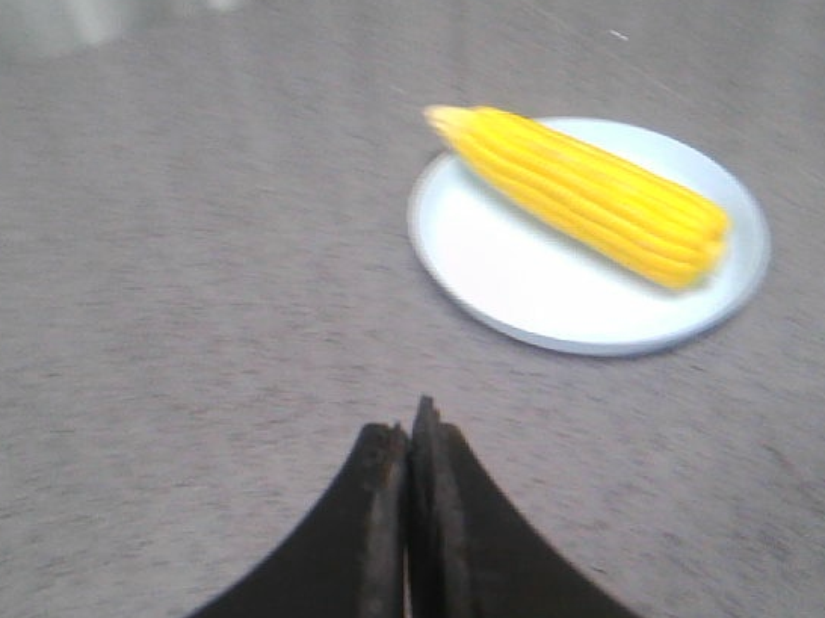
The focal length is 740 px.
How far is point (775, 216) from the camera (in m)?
0.418
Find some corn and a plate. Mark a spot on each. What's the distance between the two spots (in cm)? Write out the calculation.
Corn: at (629, 213), depth ≈ 36.4 cm
Plate: at (525, 278), depth ≈ 39.2 cm
Gap in the image plane ≈ 5.6 cm
Depth gap = 39.2 − 36.4 = 2.8 cm
Distance = √(gap in the image plane² + depth gap²) = √(5.6² + 2.8²) = 6.3 cm
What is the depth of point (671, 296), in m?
0.377
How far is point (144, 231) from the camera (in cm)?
44.4
